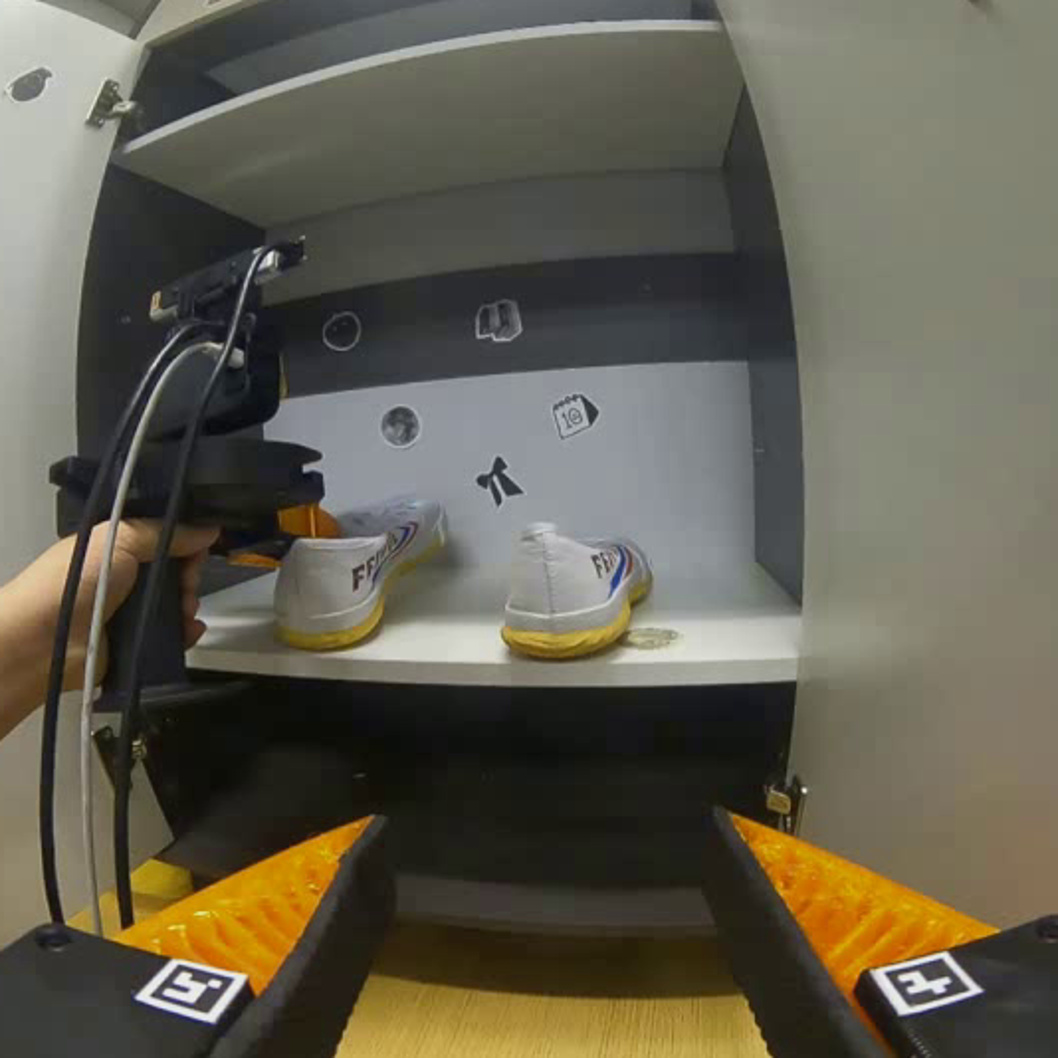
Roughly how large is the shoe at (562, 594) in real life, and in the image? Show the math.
Actual size ≈ 6.6 cm
Opposite edges: (510, 583), (630, 608)
Size in the image = √((630 − 510)² + (608 − 583)²) = 123 px
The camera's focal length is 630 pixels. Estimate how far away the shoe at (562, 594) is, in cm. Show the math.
Distance = focal length × actual size ÷ size in the image = 630 × 6.6 ÷ 123 = 33.8 cm
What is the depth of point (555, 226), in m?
0.532
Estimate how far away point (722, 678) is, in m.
0.321
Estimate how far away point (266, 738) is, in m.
0.570
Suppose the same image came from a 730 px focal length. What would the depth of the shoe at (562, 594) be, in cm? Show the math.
Distance = focal length × actual size ÷ size in the image = 730 × 6.6 ÷ 123 = 39.2 cm
